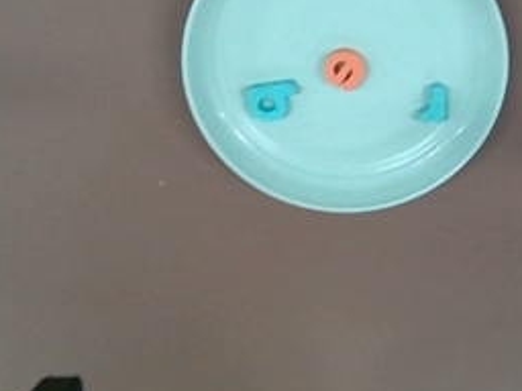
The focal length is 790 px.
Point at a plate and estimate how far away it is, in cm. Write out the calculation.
Pixel: (345, 43)
Edges: (182, 60), (506, 60)
Span in the image = 506 - 182 = 324 px
Real span ≈ 19.7 cm
Depth = focal length × real span / span in the image = 790 × 19.7 / 324 = 48.0 cm
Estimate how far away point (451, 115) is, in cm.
51.1
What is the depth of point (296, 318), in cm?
58.7
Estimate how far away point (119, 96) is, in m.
0.515
